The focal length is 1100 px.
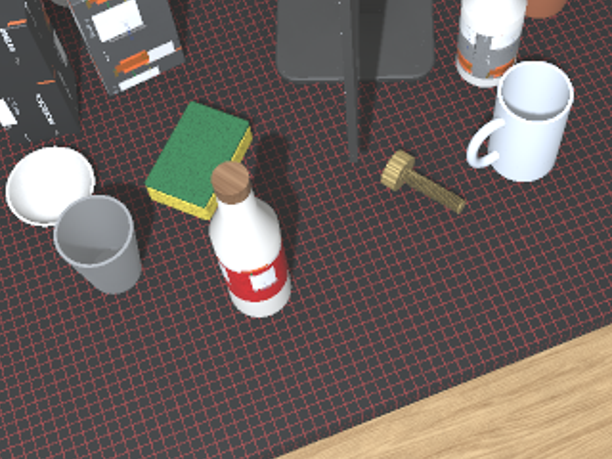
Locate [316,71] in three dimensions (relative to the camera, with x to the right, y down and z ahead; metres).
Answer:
(0.011, -0.167, 1.159)

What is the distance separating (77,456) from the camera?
1011 millimetres

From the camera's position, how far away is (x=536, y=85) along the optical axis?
3.464 ft

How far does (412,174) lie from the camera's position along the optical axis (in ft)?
3.549

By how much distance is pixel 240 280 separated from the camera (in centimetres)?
97.5

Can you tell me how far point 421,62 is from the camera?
1155mm

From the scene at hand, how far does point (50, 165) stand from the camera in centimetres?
113.3

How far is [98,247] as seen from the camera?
1.084m

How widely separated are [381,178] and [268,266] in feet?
0.605

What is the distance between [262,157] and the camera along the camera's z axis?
113.0 cm

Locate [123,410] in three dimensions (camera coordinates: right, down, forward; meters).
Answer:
(-0.170, 0.168, 1.027)

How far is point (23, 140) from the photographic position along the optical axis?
1.151m

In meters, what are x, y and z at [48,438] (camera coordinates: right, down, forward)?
(-0.237, 0.193, 1.020)
